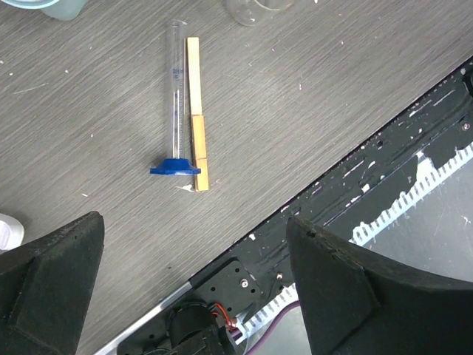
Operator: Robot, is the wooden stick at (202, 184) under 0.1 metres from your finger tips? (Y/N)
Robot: N
